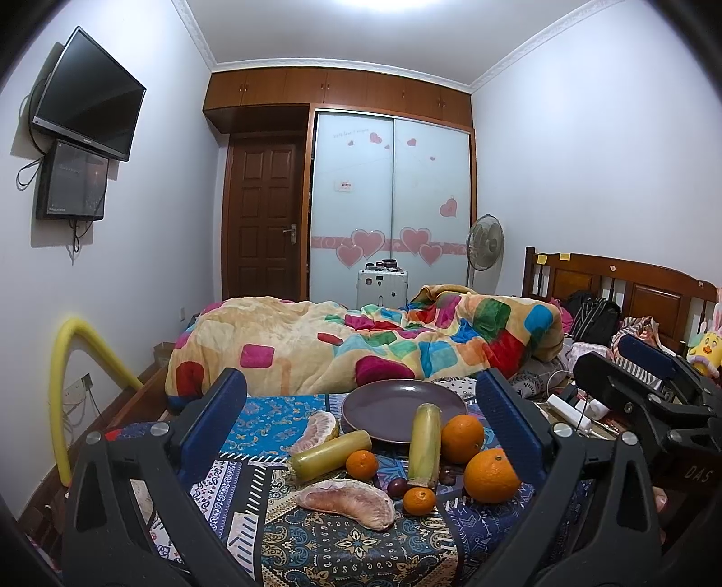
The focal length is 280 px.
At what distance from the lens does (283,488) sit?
0.791 feet

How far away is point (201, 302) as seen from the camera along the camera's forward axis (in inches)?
89.85

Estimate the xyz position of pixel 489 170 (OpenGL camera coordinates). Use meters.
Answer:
(1.105, 1.036, -2.058)

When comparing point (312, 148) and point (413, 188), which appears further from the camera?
point (413, 188)

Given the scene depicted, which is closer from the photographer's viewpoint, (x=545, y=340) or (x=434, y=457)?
(x=434, y=457)

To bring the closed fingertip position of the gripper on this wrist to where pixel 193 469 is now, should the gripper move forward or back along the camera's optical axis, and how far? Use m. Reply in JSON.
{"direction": "back", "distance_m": 0.071}

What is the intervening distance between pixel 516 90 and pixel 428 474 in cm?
243.8

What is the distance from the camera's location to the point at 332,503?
0.217 m

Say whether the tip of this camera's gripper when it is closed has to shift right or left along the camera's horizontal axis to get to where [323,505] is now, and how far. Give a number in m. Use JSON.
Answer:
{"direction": "left", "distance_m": 0.038}

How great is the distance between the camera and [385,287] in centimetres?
194.2

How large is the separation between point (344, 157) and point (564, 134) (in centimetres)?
170.1

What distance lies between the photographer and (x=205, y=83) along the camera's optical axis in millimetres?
1638

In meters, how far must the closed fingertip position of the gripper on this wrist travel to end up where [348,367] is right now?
0.534

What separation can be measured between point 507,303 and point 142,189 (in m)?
1.932

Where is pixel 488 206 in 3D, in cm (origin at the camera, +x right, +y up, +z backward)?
(109.2, 72.7, -214.5)

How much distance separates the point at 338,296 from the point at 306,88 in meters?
1.858

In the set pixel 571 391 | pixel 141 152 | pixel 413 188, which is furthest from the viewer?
pixel 413 188

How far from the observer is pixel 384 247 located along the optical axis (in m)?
2.281

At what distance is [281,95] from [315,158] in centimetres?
68.8

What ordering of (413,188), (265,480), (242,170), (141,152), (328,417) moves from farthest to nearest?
(242,170)
(413,188)
(141,152)
(328,417)
(265,480)

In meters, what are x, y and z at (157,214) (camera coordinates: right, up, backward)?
(-1.347, 0.502, -1.415)

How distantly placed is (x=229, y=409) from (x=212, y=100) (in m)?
2.732

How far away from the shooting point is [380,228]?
2254mm

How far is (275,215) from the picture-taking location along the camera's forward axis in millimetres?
2627

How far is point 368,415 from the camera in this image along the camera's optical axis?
39.3cm

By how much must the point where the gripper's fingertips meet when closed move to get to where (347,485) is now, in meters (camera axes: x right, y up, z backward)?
(-0.015, -0.163, -0.101)

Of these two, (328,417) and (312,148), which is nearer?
(328,417)
